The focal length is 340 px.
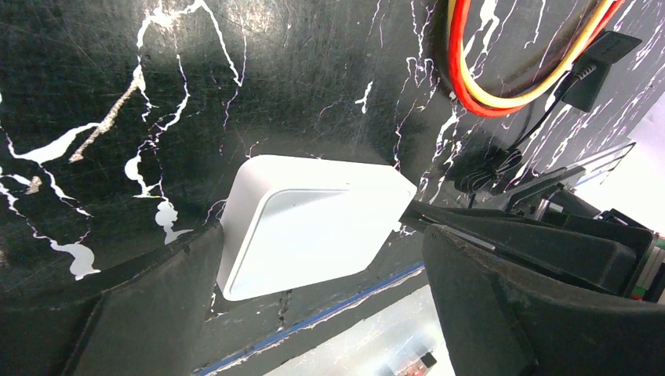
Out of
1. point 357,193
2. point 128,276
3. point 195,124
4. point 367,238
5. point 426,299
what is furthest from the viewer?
point 426,299

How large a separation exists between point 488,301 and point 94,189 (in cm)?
12.8

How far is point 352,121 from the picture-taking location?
164 millimetres

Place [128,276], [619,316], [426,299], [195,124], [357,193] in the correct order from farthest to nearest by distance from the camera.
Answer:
[426,299] > [357,193] > [195,124] > [128,276] > [619,316]

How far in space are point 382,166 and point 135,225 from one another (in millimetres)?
127

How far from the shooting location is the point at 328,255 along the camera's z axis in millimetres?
178

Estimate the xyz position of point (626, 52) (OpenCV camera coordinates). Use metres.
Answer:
(0.230, -0.106, 0.256)

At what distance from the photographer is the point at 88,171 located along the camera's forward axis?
0.109 meters

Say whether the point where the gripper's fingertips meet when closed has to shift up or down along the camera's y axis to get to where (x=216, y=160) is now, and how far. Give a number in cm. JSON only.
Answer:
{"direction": "up", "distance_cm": 3.0}

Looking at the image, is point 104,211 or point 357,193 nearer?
point 104,211

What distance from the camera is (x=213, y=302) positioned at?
19.2 cm

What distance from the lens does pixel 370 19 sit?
0.134 metres

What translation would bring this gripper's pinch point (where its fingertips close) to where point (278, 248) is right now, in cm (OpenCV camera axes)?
(-1.9, 0.8, 0.0)

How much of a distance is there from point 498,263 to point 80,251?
0.144 metres

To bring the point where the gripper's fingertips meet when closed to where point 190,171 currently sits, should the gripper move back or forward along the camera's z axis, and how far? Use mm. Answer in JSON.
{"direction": "back", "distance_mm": 19}

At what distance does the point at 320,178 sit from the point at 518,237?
0.390ft

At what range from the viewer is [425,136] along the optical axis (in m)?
0.208

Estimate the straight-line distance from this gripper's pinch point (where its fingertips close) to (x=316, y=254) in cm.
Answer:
2.5

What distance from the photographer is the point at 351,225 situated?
172 millimetres

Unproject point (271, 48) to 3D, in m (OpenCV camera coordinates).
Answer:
(-0.019, -0.050, 0.119)

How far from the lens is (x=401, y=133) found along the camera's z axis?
0.192m

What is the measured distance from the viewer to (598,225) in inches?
6.81

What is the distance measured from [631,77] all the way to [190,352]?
0.491 meters

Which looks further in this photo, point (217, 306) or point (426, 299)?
point (426, 299)

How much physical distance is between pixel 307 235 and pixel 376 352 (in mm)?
393

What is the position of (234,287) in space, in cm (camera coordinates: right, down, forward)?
(-4.1, 4.3, 15.1)

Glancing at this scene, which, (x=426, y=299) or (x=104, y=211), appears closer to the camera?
(x=104, y=211)
